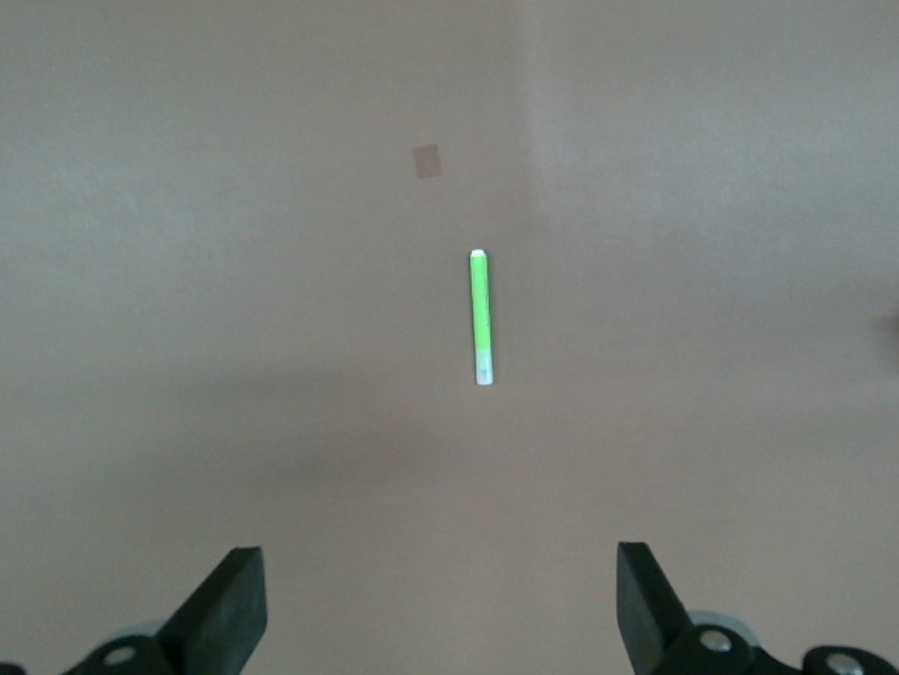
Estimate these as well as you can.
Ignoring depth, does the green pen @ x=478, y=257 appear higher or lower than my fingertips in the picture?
The green pen @ x=478, y=257 is higher in the picture.
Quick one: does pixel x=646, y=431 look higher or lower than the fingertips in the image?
Pixel x=646, y=431 is higher in the image.
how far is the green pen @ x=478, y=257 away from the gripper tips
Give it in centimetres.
Looks like 43.6 centimeters.
